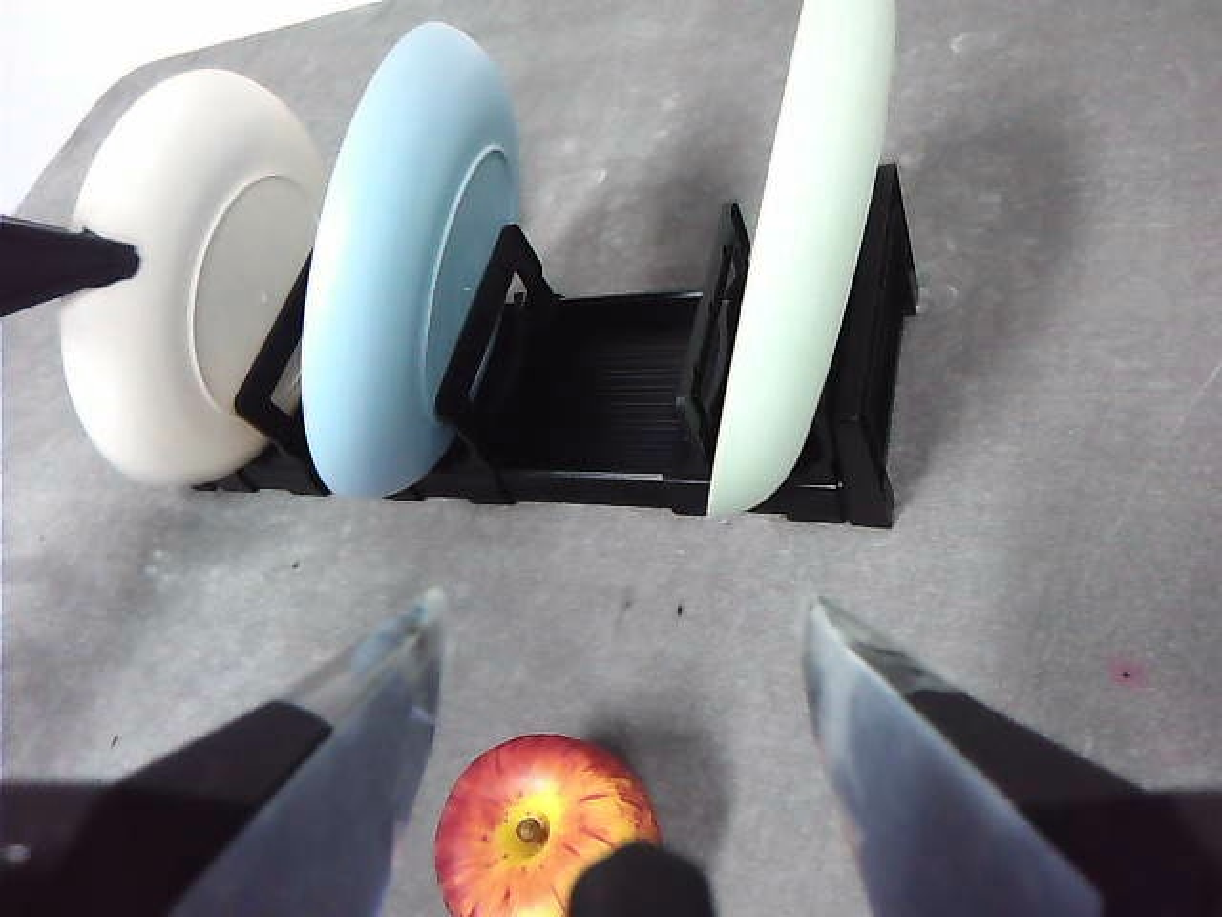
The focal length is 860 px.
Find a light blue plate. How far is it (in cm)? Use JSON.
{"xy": [422, 195], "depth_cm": 29.3}
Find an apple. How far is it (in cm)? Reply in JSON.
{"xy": [541, 807], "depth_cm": 27.5}
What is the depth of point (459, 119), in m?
0.311
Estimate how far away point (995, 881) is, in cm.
7.1
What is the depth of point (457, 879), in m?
0.272
